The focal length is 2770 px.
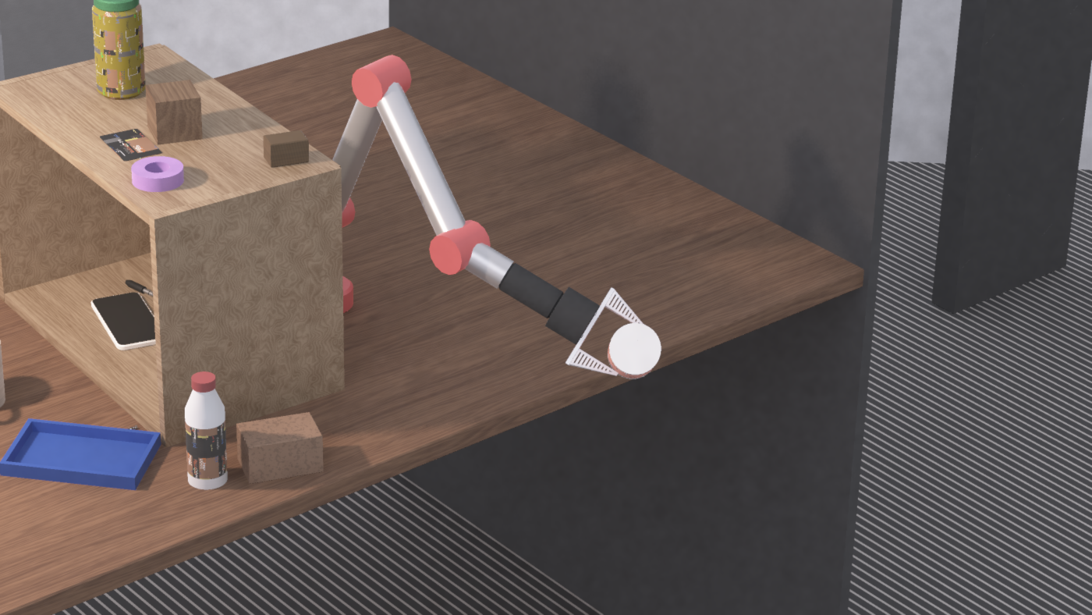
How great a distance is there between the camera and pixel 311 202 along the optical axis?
11.710ft

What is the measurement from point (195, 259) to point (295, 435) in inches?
10.12

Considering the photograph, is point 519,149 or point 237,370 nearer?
point 237,370

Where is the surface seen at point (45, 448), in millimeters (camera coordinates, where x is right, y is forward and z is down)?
(-647, 3577, 182)

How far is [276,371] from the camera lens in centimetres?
364.9

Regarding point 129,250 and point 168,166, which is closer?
point 168,166

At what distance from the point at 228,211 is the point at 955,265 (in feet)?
8.705

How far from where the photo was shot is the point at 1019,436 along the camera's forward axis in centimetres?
544.2

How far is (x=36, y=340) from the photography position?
150.88 inches

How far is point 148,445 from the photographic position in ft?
11.679

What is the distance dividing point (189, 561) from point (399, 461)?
149.4cm

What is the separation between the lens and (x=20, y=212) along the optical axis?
3.882 m

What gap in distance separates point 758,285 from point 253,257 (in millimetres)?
833

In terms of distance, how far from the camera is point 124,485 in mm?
3498

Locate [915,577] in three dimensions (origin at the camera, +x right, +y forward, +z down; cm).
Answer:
(66.8, 499.9, 48.7)

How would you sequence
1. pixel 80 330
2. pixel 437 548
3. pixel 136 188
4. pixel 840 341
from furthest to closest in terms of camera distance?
pixel 437 548
pixel 840 341
pixel 80 330
pixel 136 188

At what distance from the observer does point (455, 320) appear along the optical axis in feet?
12.829

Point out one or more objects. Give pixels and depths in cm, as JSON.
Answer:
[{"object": "bottle", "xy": [205, 434], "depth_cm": 346.5}, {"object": "box", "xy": [279, 447], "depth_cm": 350.7}]
